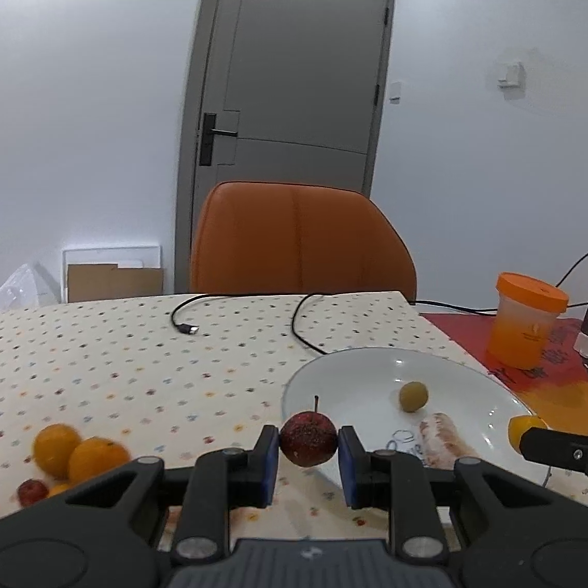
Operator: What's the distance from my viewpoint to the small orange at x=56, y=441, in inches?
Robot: about 8.0in
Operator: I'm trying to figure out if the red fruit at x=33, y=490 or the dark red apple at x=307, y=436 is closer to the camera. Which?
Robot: the dark red apple
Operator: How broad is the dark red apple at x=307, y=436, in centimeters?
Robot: about 2.3cm
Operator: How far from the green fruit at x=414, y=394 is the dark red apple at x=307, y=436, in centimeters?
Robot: about 19.9cm
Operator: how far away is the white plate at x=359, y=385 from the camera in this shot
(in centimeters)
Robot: about 33.6cm
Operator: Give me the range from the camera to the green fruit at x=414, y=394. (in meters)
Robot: about 0.324m
